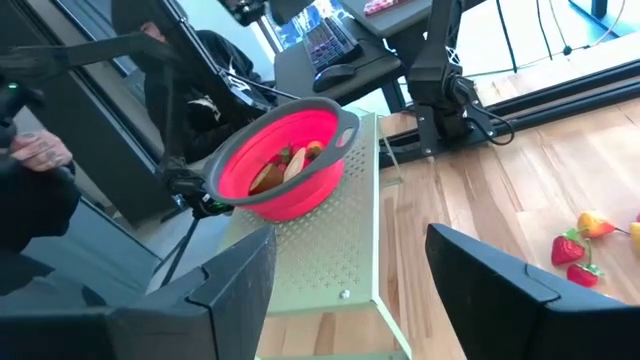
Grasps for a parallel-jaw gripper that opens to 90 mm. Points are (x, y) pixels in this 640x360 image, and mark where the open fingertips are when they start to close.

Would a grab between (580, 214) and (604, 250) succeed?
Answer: Yes

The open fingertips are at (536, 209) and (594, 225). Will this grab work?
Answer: No

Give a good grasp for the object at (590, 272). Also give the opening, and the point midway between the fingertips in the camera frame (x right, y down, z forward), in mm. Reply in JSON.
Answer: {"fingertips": [[536, 237], [615, 266]], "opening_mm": 80, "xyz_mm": [295, 85, 385]}

